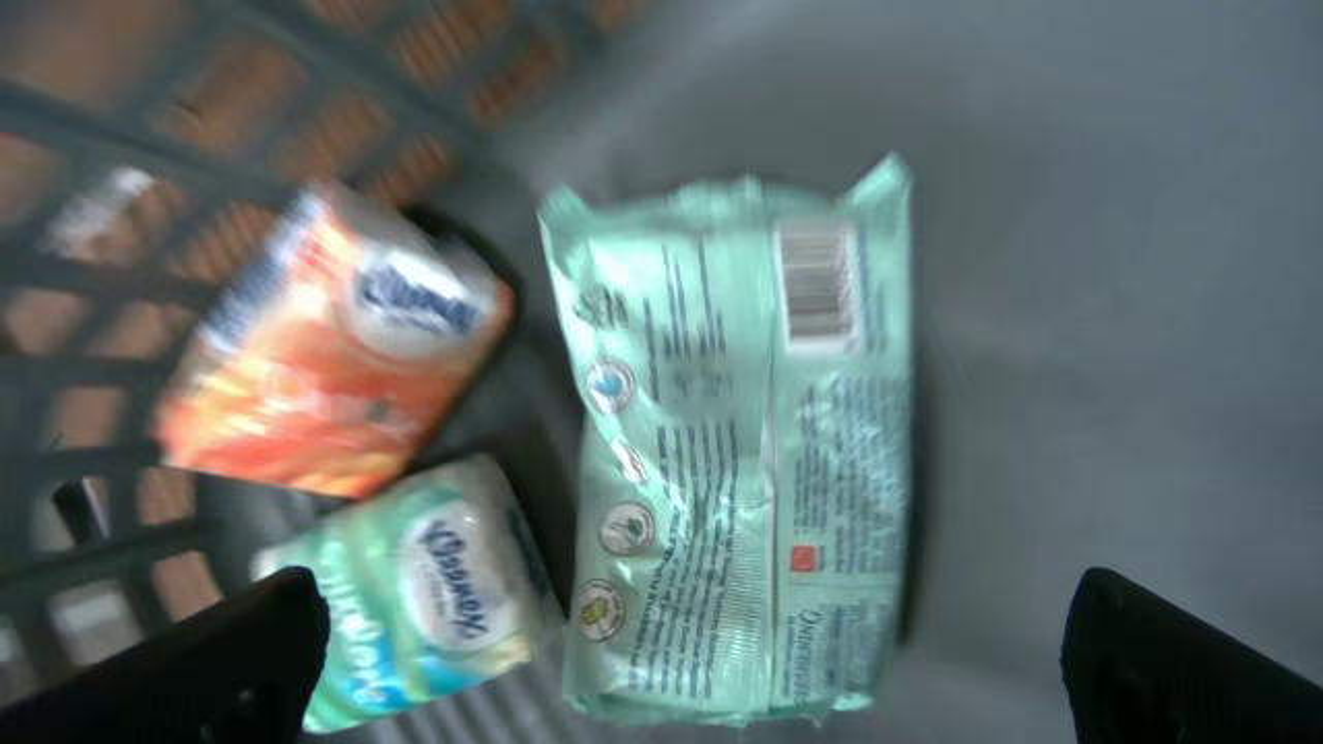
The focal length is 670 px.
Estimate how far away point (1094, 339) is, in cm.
14.4
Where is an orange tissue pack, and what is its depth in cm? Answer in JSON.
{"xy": [331, 339], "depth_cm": 14.7}
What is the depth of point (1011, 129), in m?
0.147
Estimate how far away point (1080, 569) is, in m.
0.147
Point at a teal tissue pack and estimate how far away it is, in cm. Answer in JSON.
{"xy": [424, 590], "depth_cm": 16.1}
